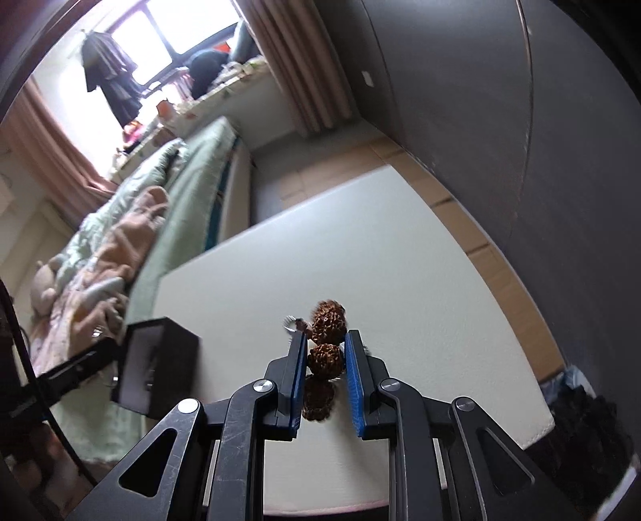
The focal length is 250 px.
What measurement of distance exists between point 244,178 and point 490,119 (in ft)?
3.92

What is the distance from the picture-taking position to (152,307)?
1.253ft

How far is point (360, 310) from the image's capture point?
23.6cm

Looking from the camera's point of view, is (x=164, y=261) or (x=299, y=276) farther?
(x=164, y=261)

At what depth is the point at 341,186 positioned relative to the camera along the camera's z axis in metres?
0.35

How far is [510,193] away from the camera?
0.47m

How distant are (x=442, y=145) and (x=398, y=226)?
2.203 ft

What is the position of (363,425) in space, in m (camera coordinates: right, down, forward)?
(0.012, 0.046, 0.066)

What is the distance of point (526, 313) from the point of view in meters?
0.52

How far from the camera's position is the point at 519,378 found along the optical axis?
14.0 centimetres

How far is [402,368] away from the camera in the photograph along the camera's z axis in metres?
0.19

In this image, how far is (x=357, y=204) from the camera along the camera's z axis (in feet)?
1.05

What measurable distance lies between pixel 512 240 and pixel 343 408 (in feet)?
2.14

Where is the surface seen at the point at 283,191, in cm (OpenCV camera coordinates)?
(-21.9, -45.2, 127.5)

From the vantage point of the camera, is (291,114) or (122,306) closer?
(122,306)

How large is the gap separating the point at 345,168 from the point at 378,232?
1043mm

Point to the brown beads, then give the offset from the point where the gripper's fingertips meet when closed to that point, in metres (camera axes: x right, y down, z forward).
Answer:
(325, 359), offset (0.000, 0.004, -0.015)

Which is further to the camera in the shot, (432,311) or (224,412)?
(432,311)
